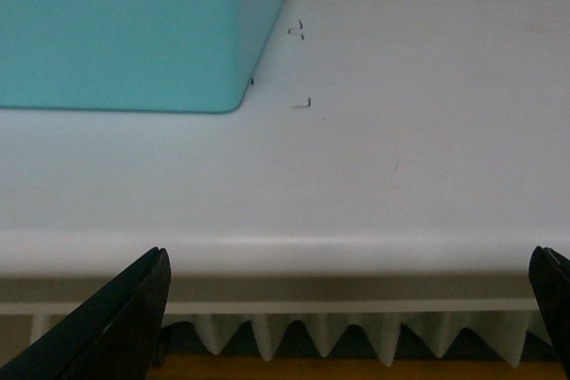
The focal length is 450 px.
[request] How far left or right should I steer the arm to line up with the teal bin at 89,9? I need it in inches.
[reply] I'd say 5.6 in to the left.
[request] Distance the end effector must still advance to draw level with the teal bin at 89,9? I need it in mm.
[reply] 210 mm in the pointing direction.
